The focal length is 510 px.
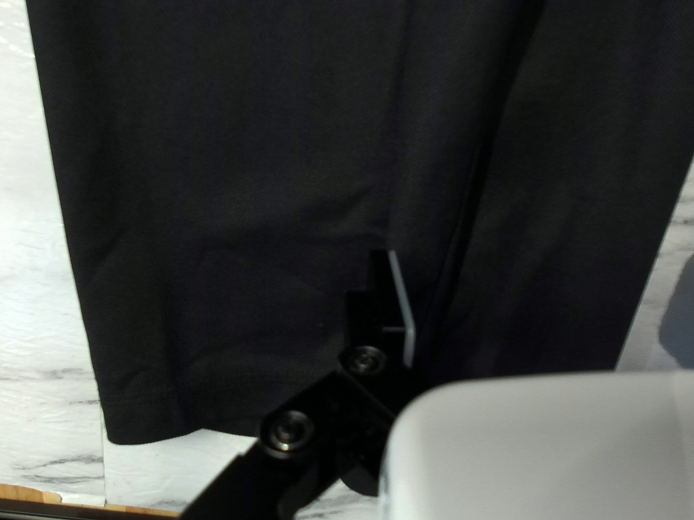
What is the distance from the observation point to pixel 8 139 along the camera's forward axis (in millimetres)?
183

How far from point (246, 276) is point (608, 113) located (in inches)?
5.78

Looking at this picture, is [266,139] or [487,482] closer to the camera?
[487,482]

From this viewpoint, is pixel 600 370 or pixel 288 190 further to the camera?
pixel 600 370

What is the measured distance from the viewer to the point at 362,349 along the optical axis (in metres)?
0.11

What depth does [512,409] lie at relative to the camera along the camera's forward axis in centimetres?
7.6

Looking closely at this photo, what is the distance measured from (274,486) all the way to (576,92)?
163 mm

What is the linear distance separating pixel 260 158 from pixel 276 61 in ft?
0.11

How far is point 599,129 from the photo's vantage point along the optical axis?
18.6cm

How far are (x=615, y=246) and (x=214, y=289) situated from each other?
0.16 meters

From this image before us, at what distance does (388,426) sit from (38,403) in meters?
0.21

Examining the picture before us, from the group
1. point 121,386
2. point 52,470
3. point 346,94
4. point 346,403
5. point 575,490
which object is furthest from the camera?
point 52,470

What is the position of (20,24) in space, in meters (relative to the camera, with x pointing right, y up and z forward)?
(-0.111, 0.080, 0.167)

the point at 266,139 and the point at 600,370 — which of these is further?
the point at 600,370

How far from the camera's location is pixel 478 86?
0.17 meters

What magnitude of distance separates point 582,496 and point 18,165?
20.7 cm

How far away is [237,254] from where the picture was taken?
201mm

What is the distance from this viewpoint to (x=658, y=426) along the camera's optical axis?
0.241ft

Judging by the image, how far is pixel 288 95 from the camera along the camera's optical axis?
17.7 centimetres

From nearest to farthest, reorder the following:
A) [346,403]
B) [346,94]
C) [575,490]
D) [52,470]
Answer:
[575,490] < [346,403] < [346,94] < [52,470]

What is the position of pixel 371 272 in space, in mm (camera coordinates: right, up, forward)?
(6, -3, 134)

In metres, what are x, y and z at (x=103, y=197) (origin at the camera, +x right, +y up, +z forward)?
(-0.092, 0.024, 0.187)

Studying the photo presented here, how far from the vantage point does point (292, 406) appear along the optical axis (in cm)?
10.1
